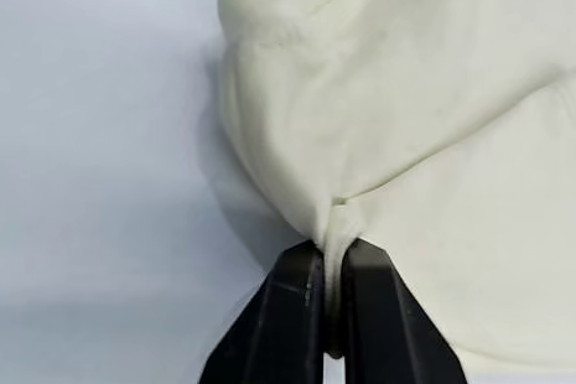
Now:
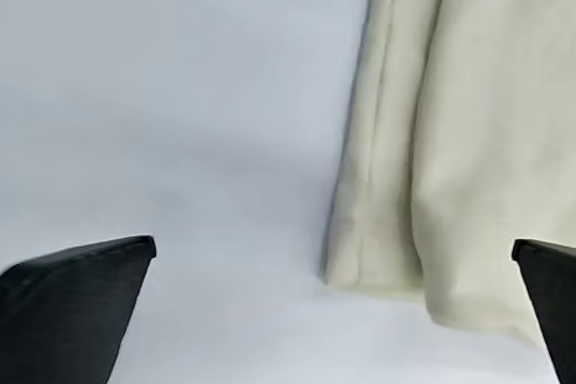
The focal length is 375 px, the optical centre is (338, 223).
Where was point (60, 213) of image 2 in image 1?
[149, 316]
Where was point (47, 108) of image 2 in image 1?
[144, 180]
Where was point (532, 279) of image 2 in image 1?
on the gripper
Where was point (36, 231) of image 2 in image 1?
[116, 342]
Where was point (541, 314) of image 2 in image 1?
on the gripper
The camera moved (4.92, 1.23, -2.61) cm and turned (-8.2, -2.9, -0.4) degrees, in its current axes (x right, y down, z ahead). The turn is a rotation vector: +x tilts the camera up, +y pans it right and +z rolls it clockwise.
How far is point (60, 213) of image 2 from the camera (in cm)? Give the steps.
Match in image 1: (149, 316)
Lens distortion: small
Without the rotation = (149, 316) rotated by (8.2, 2.9, 0.4) degrees = (176, 258)
Parallax in x = 176 - 60 = 116 px
Pixels from centre = 176 - 338 = -162 px
Depth = (focal length * move right - pixels from centre * move ahead) / parallax = (375 * 4.92 - (-162) * (-2.61)) / 116 = (1845 - 422.82) / 116 = 1422.18 / 116 = 12.3 cm
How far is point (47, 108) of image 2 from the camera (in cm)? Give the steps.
Match in image 1: (144, 180)
Lens distortion: small
Without the rotation = (144, 180) rotated by (8.2, 2.9, 0.4) degrees = (163, 125)
Parallax in x = 163 - 47 = 116 px
Pixels from centre = 163 - 338 = -175 px
Depth = (focal length * move right - pixels from centre * move ahead) / parallax = (375 * 4.92 - (-175) * (-2.61)) / 116 = (1845 - 456.75) / 116 = 1388.25 / 116 = 12.0 cm
